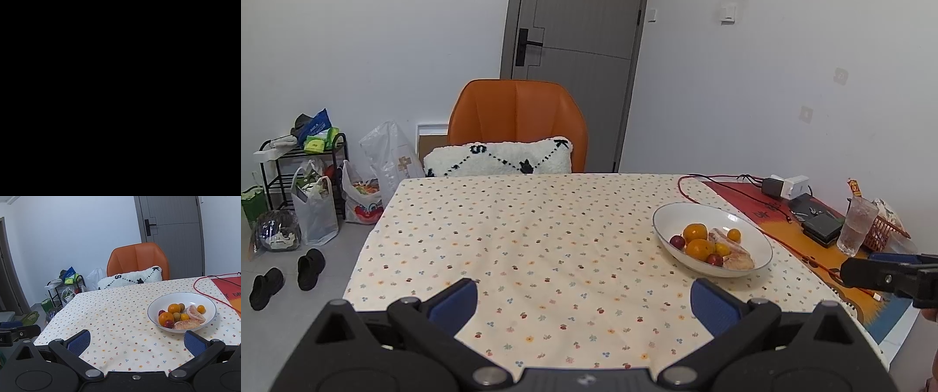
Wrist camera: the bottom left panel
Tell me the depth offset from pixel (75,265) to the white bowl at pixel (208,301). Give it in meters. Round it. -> -1.9
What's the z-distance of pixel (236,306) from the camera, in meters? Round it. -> 0.4
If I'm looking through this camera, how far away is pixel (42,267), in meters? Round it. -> 2.4
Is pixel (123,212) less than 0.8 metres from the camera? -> No
